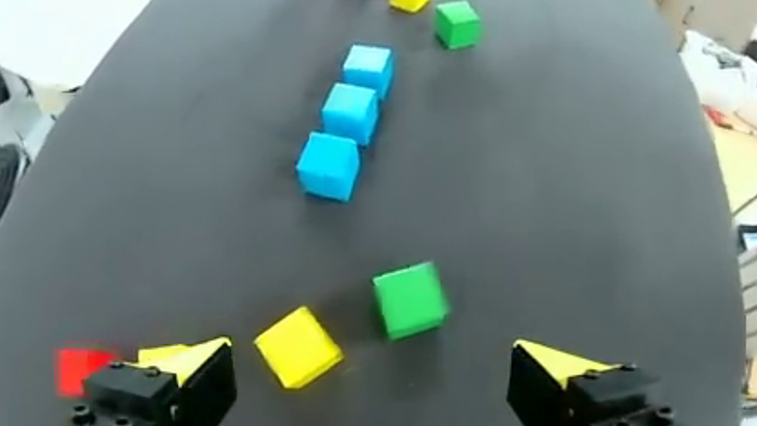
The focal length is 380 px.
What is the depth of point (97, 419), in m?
0.054
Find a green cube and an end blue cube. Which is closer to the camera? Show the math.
Green cube: pixel (412, 299), depth ≈ 19.1 cm
End blue cube: pixel (326, 166), depth ≈ 22.9 cm
Depths: 19.1 < 22.9
Closer: green cube
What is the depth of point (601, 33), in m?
0.336
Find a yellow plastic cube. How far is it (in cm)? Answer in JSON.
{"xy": [299, 348], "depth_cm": 18.0}
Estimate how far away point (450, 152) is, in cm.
26.7
